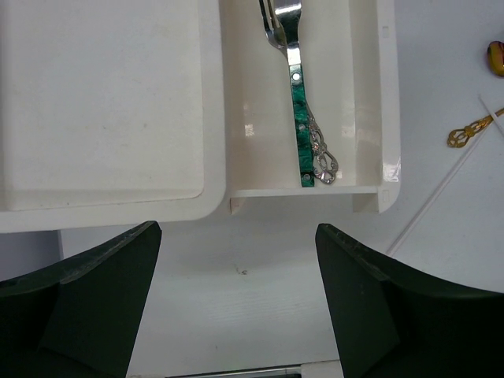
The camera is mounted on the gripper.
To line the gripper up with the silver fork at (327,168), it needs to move 78 mm to the right.
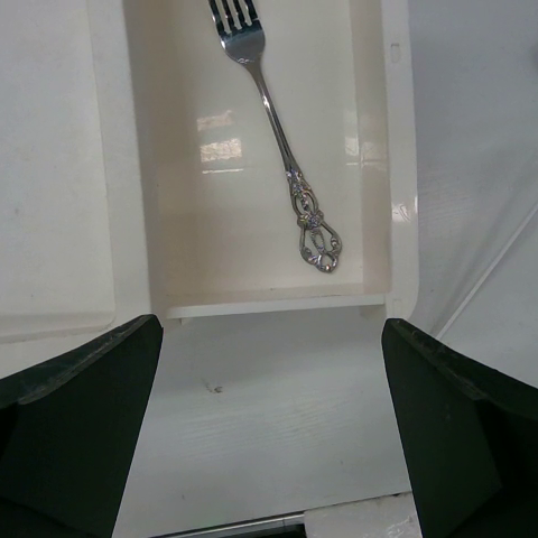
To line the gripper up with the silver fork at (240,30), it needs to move 24 mm to the left.
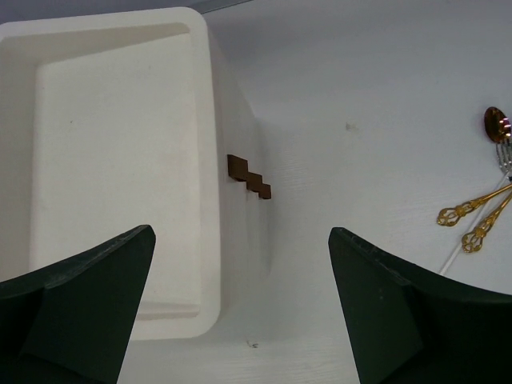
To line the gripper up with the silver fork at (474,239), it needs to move 306 mm to the right.
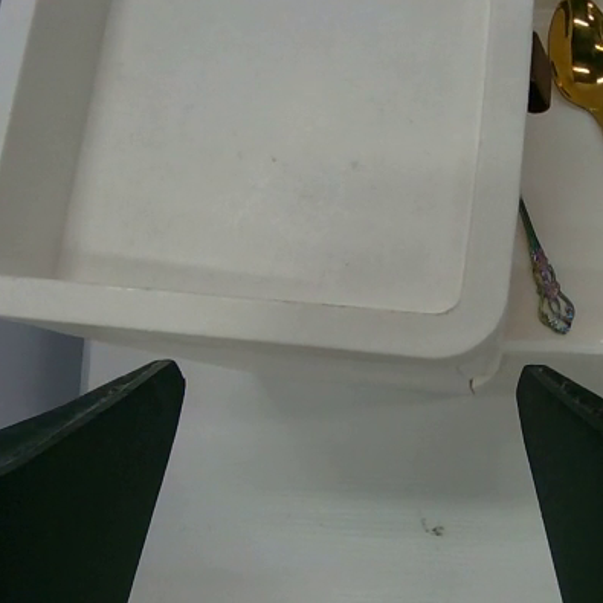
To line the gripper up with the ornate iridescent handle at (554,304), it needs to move 113 mm to the right.
